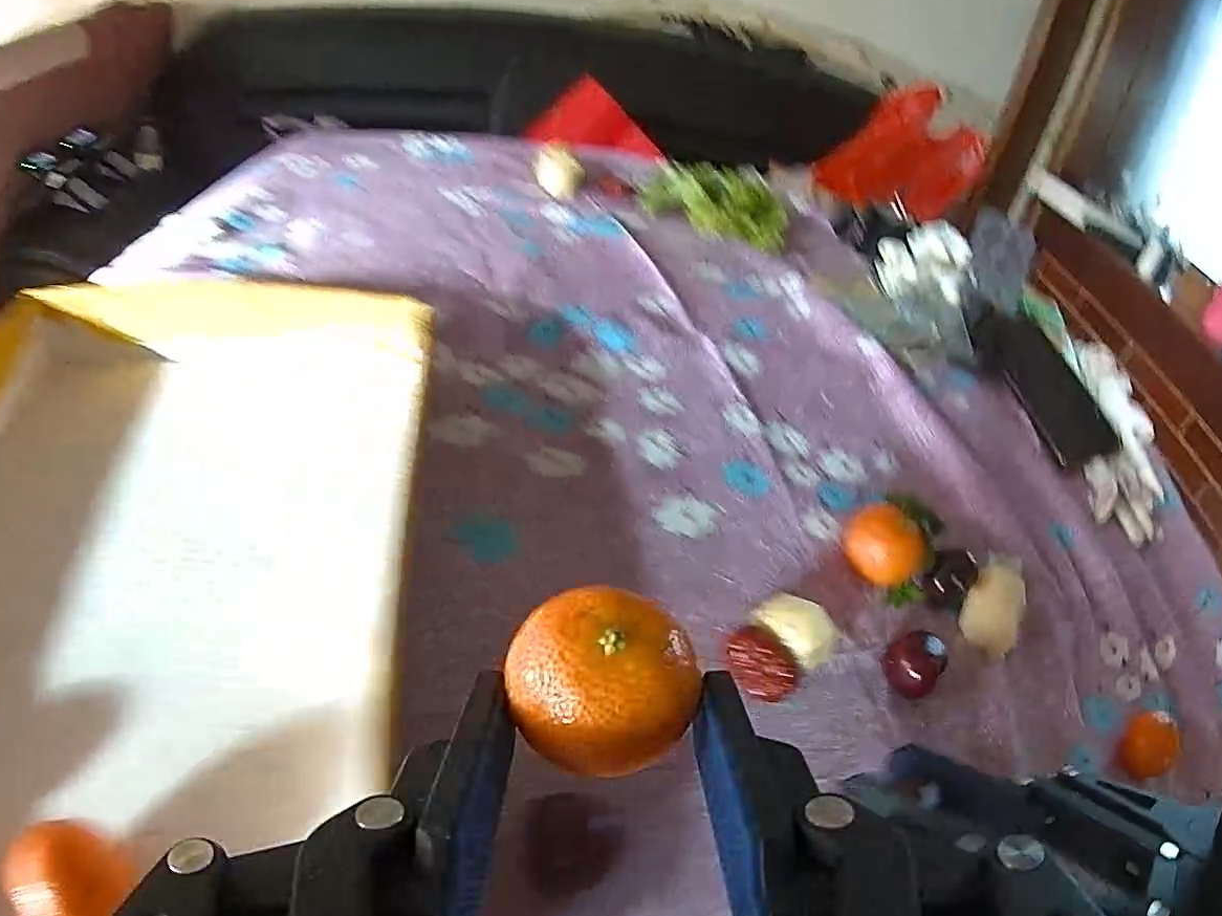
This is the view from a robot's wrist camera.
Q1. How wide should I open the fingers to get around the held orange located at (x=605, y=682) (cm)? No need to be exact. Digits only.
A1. 3

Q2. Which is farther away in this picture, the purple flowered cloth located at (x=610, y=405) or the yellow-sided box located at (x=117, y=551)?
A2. purple flowered cloth

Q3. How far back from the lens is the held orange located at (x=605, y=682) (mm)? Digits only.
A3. 102

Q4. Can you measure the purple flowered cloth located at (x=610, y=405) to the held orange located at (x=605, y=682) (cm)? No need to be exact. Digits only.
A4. 23

